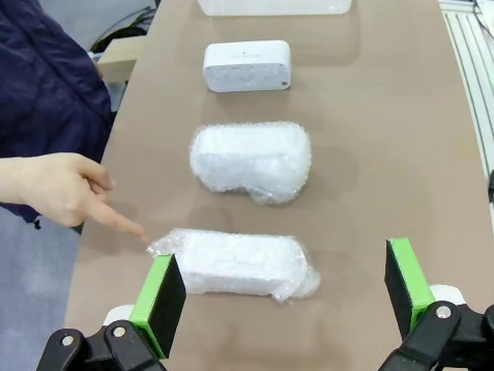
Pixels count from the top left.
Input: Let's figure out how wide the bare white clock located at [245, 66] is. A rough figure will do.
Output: roughly 8 centimetres
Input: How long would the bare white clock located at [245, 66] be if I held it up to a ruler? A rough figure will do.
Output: around 13 centimetres
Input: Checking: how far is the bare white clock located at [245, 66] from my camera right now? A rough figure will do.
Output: Around 56 centimetres.
